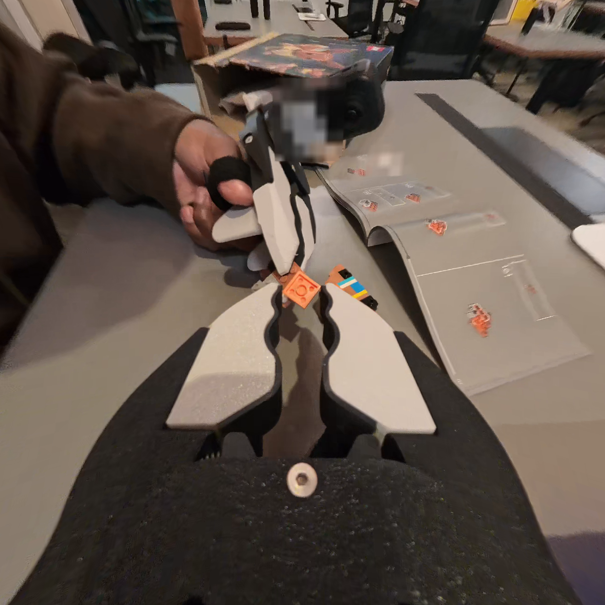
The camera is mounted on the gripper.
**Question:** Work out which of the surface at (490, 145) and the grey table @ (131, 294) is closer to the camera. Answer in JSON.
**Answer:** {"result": "grey table @ (131, 294)"}

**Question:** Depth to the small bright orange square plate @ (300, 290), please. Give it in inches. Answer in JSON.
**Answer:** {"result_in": 5.7}

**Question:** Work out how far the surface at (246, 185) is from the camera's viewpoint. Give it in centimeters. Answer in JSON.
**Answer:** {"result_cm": 16.8}

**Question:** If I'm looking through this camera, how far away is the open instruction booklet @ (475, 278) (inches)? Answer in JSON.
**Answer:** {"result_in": 8.8}

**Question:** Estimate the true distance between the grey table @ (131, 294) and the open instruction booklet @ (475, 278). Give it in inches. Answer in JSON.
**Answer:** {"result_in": 12.2}

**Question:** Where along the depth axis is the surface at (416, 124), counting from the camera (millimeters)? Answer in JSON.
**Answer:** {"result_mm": 468}

